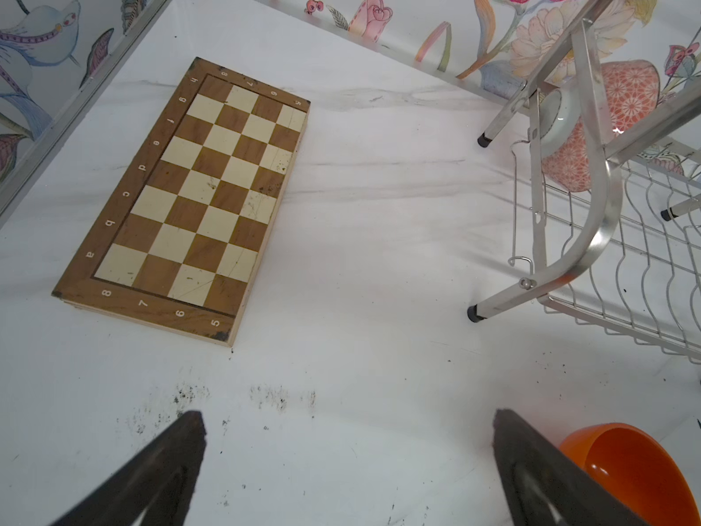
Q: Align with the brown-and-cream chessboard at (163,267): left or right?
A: left
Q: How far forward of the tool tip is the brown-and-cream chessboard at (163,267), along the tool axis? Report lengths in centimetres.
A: 13.7 cm
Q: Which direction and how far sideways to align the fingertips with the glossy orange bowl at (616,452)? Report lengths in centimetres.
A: 23.5 cm right
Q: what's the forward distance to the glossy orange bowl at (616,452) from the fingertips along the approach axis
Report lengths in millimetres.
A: 101 mm
